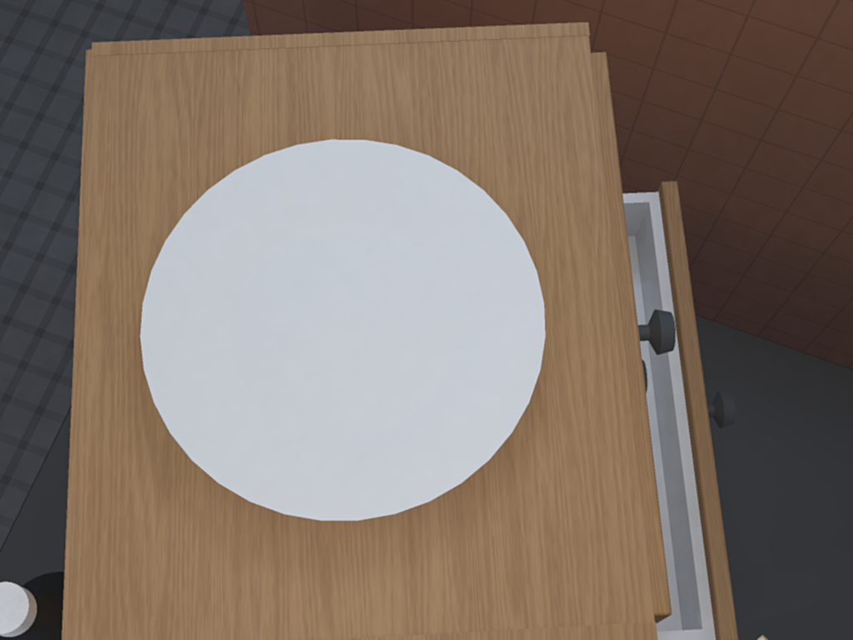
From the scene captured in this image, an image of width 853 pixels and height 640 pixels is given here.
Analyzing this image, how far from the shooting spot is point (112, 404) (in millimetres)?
692

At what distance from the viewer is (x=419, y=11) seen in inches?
43.29

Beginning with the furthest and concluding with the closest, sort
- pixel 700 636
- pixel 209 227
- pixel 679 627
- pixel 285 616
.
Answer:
pixel 679 627, pixel 700 636, pixel 209 227, pixel 285 616

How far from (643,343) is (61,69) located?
47.79 inches

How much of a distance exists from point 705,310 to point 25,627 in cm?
91.8

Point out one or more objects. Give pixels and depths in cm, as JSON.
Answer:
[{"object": "plate", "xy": [342, 330], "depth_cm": 70.4}]

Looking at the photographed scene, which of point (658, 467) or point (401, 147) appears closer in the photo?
point (401, 147)

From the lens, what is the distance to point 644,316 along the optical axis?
3.329 feet

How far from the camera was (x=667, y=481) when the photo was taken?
95.8cm

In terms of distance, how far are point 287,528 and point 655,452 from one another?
1.301ft

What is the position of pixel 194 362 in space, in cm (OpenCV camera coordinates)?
(-12.7, 2.3, 69.0)

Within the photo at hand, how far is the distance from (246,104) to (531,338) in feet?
0.741

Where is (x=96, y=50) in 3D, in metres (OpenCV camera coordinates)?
(-0.201, -0.164, 0.766)

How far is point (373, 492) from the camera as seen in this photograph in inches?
26.13

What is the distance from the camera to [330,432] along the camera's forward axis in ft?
2.245

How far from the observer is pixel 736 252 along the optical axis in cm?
129.4

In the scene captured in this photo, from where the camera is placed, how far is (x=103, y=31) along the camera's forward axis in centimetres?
192.1
